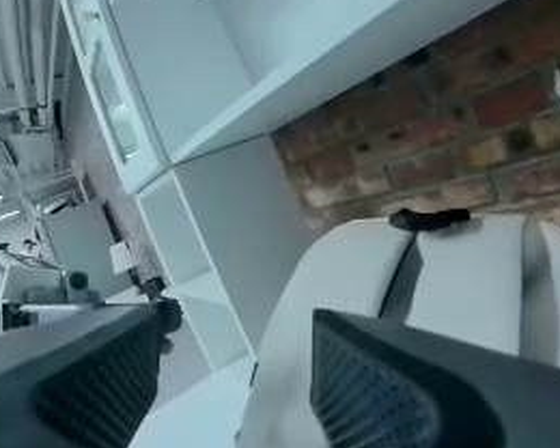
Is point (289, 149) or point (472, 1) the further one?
point (289, 149)

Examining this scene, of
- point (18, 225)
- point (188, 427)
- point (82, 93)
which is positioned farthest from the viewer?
point (18, 225)

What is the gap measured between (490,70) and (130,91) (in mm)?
550

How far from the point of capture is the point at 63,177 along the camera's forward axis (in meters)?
2.90

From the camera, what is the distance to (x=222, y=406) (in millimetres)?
694

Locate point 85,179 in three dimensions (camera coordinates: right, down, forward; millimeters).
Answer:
(-1941, -382, 2900)

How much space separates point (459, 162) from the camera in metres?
0.48

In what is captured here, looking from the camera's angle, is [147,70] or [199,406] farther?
[199,406]

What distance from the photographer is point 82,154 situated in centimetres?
264.8

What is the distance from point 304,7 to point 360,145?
26.7 cm

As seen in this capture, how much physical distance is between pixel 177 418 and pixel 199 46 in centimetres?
81.1

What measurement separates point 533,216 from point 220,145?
1.618ft

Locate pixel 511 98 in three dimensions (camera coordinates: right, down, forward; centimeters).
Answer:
(32.0, -15.5, 37.9)

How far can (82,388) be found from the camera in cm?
6.3

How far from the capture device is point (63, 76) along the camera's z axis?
2.18 meters

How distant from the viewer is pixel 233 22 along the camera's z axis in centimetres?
58.1

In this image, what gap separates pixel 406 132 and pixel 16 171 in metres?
4.34

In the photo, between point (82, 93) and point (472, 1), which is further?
point (82, 93)

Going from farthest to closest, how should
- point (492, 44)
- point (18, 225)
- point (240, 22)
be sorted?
point (18, 225) → point (240, 22) → point (492, 44)

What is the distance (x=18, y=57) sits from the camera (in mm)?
1525

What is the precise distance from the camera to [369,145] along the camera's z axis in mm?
579

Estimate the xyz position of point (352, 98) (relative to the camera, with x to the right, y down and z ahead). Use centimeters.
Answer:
(13.4, -22.2, 55.5)

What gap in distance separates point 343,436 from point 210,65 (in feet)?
2.02
